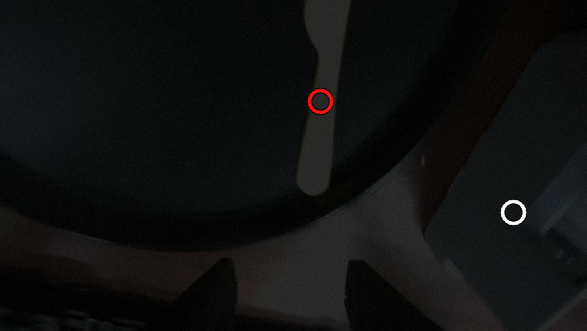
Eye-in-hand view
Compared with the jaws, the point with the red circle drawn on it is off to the right.
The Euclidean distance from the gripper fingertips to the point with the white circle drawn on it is 14.6 centimeters.
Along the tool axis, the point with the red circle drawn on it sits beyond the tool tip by 12.0 centimeters.
